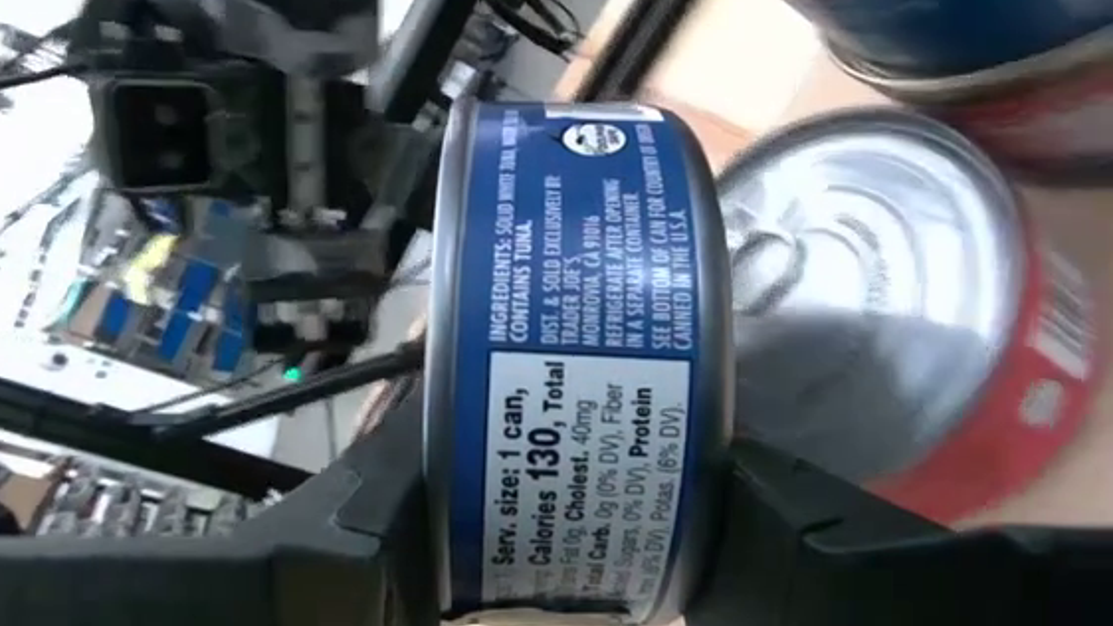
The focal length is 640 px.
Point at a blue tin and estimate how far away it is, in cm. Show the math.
Location: (569, 359)
Edge pixels: (426, 360), (731, 368)
Span in the image = √((731 - 426)² + (368 - 360)²) = 305 px
Real span ≈ 3.6 cm
Distance = focal length × real span / span in the image = 640 × 3.6 / 305 = 7.6 cm
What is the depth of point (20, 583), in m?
0.04
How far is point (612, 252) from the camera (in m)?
0.08
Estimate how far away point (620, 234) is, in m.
0.08
